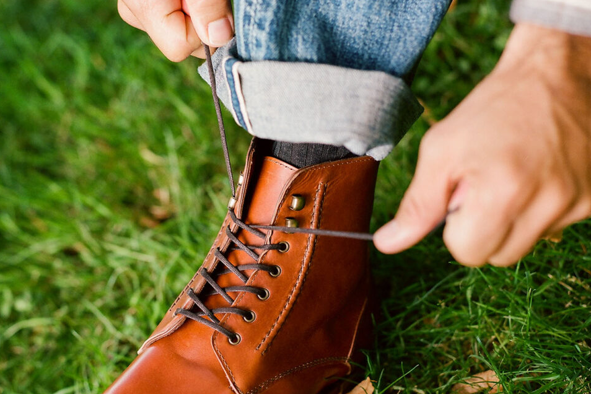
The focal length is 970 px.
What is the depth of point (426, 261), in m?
0.762
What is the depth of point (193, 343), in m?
0.673
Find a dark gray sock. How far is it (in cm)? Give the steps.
Pixel: (307, 153)
Endpoints: (269, 152), (352, 153)
Size in the image = sqrt((352 - 269)**2 + (153 - 152)**2) = 83 px
Actual size ~ 5.7 cm
Depth = focal length * actual size / size in the image = 970 * 5.7 / 83 = 66.6 cm
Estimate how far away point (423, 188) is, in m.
0.546
